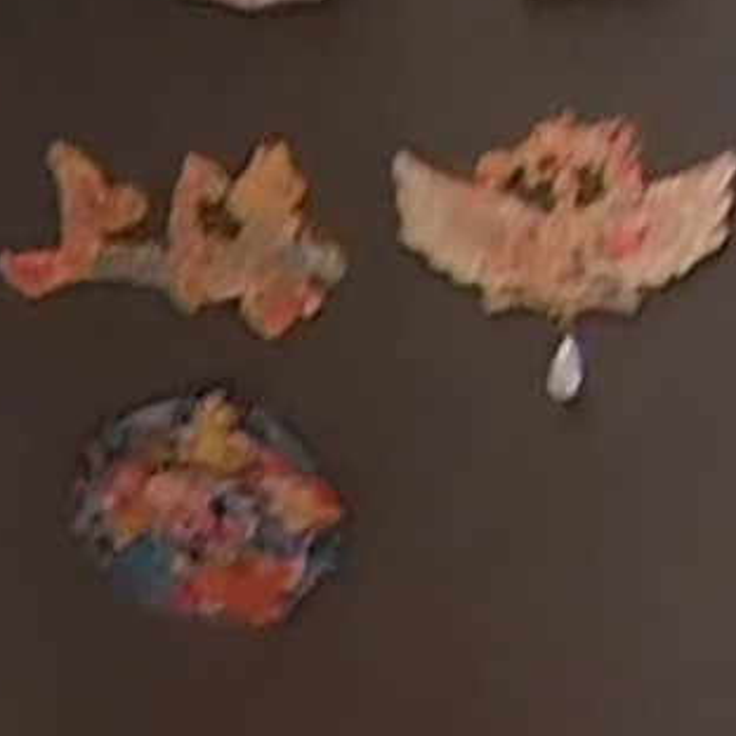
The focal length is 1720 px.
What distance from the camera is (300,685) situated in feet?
2.432

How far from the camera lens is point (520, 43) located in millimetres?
493

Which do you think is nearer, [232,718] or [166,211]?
[166,211]

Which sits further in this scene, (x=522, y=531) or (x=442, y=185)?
(x=522, y=531)

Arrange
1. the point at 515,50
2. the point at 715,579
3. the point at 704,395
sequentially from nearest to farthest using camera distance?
the point at 515,50 < the point at 704,395 < the point at 715,579

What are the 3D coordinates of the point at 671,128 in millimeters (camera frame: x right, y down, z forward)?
(100, -78, 570)

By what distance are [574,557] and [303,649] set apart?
0.136 metres

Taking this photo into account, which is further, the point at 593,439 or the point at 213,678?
the point at 213,678

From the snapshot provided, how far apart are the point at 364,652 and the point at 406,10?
0.310 metres

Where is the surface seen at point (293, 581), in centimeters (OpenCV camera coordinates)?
(-2.5, 7.2, 57.8)

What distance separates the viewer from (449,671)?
0.716 m

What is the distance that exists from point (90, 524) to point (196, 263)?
0.110 meters

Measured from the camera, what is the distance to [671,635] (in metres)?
0.679

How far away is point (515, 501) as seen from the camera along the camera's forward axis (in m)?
0.632

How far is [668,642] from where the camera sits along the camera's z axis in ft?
2.237

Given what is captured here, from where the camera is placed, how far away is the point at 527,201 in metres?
0.507

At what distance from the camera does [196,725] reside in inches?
30.11

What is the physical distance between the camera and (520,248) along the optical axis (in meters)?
0.515

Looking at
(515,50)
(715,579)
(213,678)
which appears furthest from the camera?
(213,678)

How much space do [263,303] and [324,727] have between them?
10.95 inches

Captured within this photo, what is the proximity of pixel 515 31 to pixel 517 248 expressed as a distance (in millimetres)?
64

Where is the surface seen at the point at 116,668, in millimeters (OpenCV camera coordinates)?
(-111, 133, 755)
